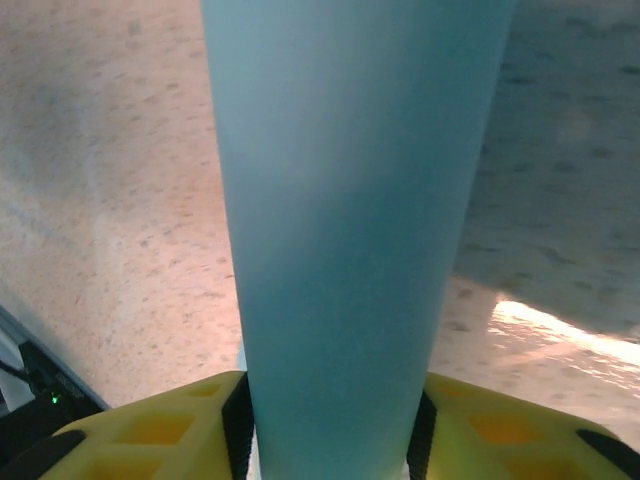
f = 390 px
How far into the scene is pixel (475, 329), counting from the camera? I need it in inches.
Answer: 4.6in
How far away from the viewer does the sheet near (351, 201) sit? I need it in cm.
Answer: 5.1cm
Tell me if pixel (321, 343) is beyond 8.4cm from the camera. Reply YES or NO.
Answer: NO
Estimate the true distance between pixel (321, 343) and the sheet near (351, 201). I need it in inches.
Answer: 1.0in
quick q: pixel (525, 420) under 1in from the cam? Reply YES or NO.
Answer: NO
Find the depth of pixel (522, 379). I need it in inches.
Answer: 4.5in
